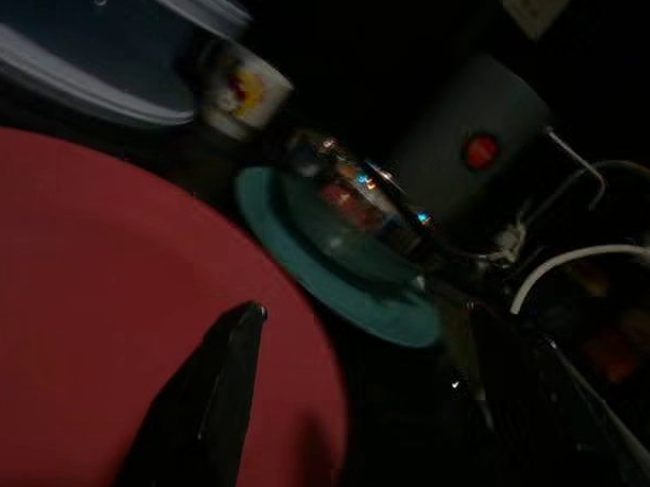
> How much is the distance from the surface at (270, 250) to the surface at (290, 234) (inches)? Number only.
2.2
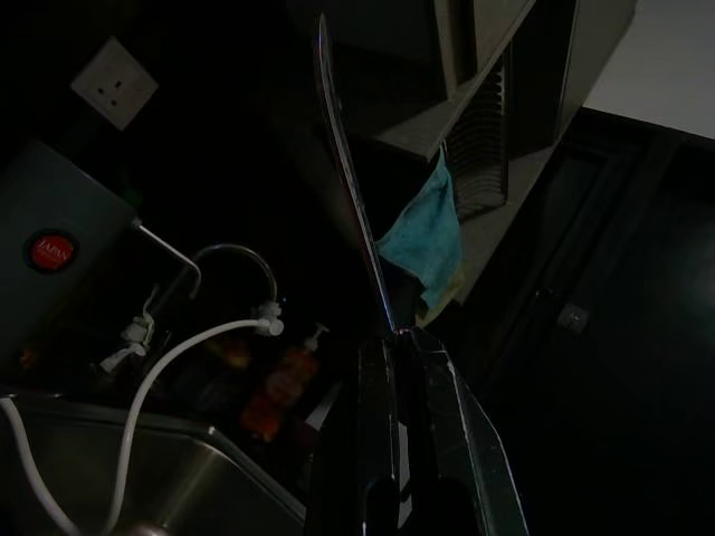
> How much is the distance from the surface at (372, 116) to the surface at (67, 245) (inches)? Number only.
15.7
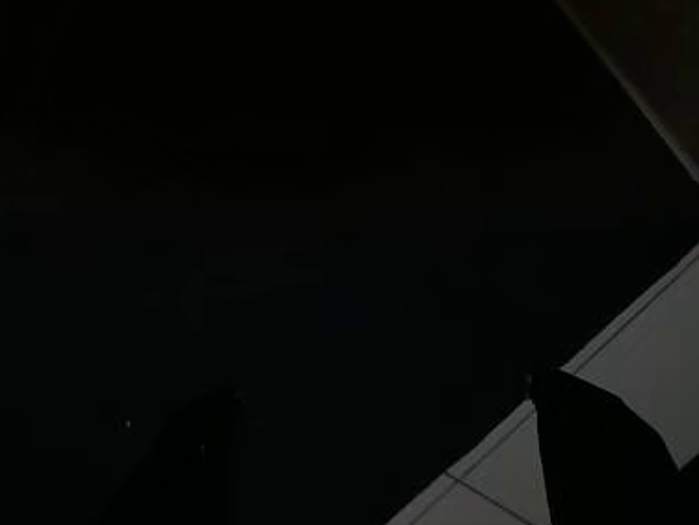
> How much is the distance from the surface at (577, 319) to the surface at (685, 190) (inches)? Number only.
6.4
